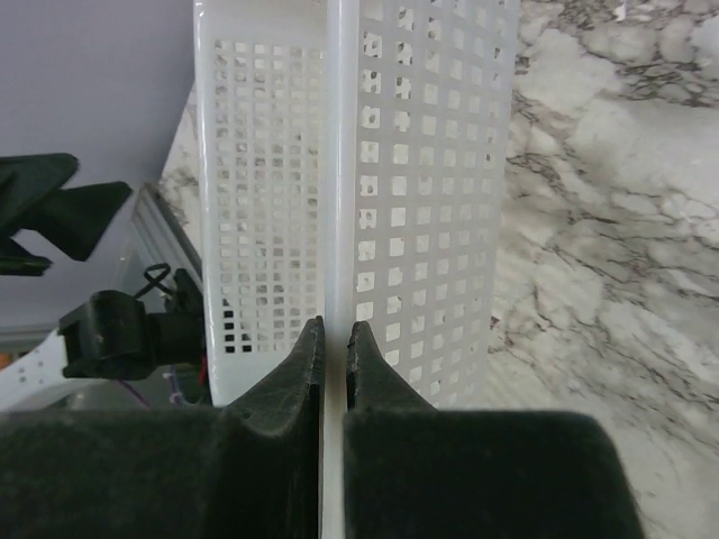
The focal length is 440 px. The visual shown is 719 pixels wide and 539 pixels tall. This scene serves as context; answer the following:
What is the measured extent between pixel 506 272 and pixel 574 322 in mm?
53

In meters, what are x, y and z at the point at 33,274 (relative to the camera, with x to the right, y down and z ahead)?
(-0.253, 0.001, 0.334)

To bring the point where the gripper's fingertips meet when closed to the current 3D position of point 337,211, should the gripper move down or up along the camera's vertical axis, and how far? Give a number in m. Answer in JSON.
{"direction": "up", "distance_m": 0.037}

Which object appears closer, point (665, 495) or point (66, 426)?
point (66, 426)

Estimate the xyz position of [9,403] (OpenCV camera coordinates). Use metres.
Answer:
(-0.375, 0.139, 0.461)

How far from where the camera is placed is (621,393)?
244mm

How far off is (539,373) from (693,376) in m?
0.079

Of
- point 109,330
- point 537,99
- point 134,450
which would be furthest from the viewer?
point 109,330

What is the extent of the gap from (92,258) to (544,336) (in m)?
0.715

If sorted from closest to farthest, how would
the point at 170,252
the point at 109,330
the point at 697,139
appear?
the point at 697,139
the point at 109,330
the point at 170,252

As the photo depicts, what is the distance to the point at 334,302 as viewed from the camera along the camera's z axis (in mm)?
127

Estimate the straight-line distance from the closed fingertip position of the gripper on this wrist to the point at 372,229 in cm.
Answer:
3.6

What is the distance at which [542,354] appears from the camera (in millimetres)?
274

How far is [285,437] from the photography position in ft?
0.167

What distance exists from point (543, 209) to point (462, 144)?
0.138m

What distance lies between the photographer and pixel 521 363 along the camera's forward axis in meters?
0.283

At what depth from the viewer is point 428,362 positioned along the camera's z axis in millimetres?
177

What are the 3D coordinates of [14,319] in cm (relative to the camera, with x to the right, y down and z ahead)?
(-56.6, 7.6, 70.5)

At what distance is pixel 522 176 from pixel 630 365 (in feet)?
0.424

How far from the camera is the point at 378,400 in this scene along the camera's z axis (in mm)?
80

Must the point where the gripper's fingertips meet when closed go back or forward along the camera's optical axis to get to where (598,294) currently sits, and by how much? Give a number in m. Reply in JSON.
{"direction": "forward", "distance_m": 0.104}

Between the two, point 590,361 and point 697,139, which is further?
point 590,361

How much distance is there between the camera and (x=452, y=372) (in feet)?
0.621

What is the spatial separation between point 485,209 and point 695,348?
0.143 metres

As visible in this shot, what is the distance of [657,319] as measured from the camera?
0.233 meters

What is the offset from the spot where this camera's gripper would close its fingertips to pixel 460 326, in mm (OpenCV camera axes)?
(47, 3, 36)

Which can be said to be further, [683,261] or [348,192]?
[683,261]
